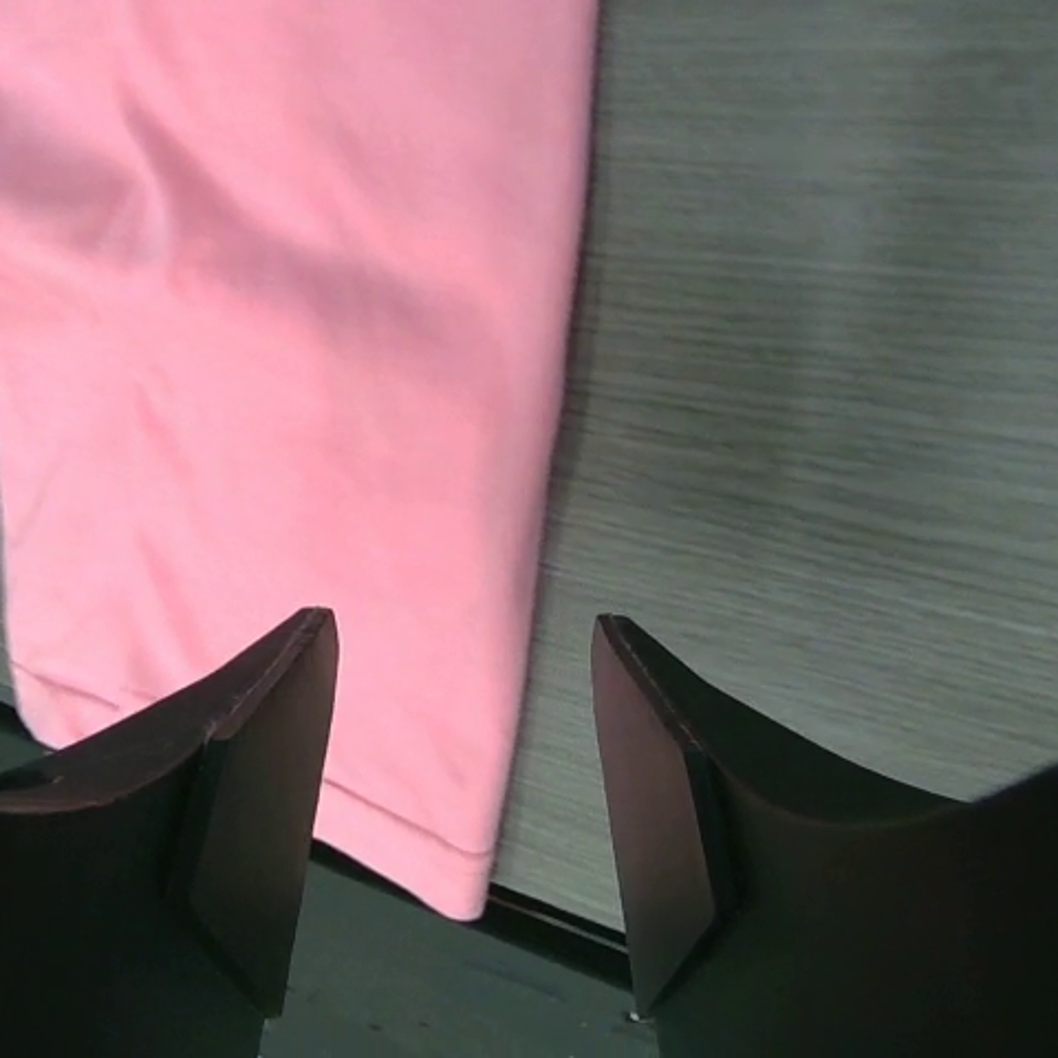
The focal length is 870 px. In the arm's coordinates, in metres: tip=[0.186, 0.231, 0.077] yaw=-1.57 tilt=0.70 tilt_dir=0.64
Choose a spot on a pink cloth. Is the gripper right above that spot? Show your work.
Pink cloth: pixel (254, 243)
Going straight down, the gripper lands at: (582, 530)
Error right in the image ≈ -0.087 m
Error up in the image ≈ 0.063 m
Image right, in the arm's axes = (cos(yaw), sin(yaw)) = (cos(-1.57), sin(-1.57)) = (0.001, -1.000)
Image up, in the arm's axes = (-sin(yaw), cos(yaw)) = (1.000, 0.001)
Move = error right × image right + error up × image up = -0.087 × (0.001, -1.000) + 0.063 × (1.000, 0.001) = (0.063, 0.087) m
Goal = tip + move = (0.186, 0.231) + (0.063, 0.087) = (0.249, 0.318) m
Length of the move = √(0.063² + 0.087²) = 0.107 m
Lined up (within 0.02 m)? 0.107 ≥ 0.02, so no
